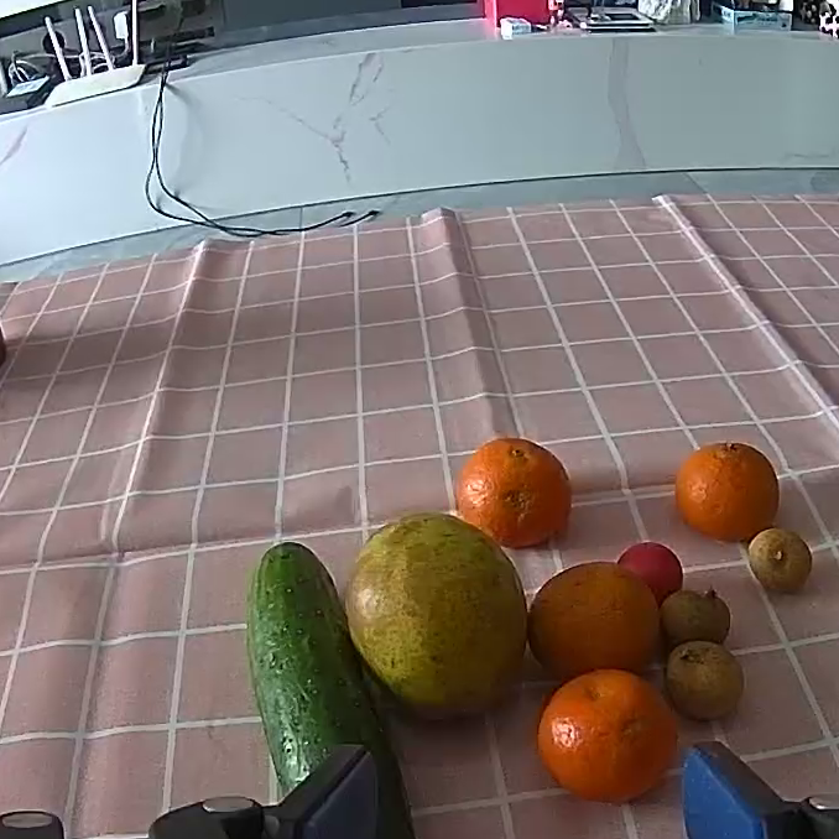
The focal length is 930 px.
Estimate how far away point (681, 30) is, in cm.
164.8
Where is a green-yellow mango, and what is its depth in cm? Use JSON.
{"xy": [438, 614], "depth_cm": 28.7}
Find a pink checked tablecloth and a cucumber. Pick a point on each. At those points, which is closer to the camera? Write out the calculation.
Pink checked tablecloth: pixel (27, 509), depth ≈ 41.1 cm
Cucumber: pixel (326, 683), depth ≈ 29.0 cm
Depths: 29.0 < 41.1
Closer: cucumber
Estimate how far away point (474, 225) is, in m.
0.635
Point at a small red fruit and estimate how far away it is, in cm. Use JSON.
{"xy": [652, 571], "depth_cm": 34.6}
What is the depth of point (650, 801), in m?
0.294
